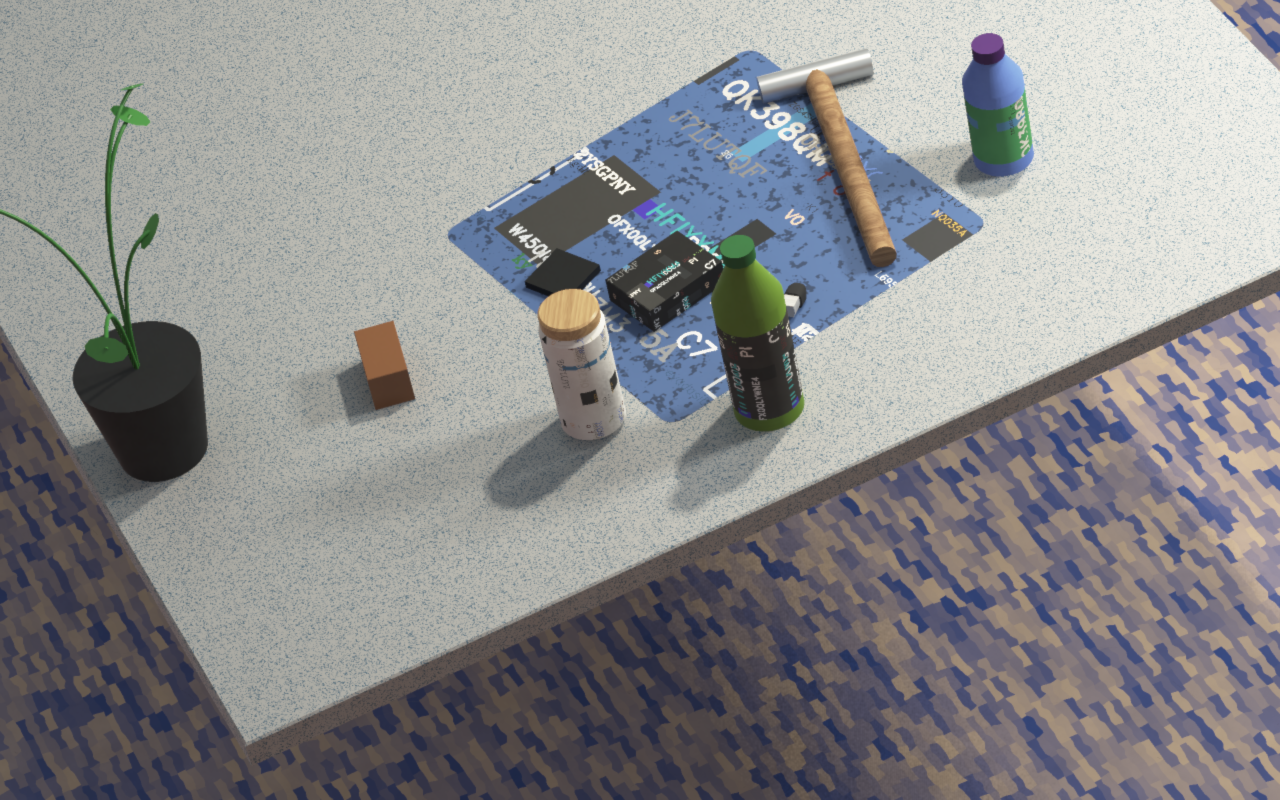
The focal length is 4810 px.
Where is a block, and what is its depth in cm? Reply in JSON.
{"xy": [384, 365], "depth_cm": 439.4}
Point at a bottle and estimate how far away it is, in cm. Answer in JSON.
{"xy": [996, 109], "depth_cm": 444.4}
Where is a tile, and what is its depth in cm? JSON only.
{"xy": [562, 273], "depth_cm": 449.1}
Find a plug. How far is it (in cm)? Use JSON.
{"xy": [795, 298], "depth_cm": 440.3}
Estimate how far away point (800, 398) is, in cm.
430.9
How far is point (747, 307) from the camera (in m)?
4.210
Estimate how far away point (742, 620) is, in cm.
521.9
